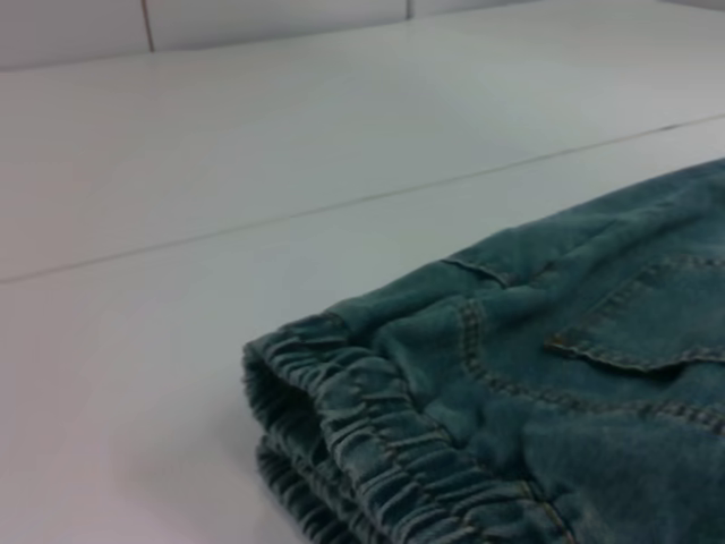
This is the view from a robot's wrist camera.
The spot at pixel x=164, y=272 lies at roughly 16.1 inches from the camera.
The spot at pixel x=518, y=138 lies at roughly 23.0 inches from the camera.
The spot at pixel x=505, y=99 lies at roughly 26.9 inches from the camera.
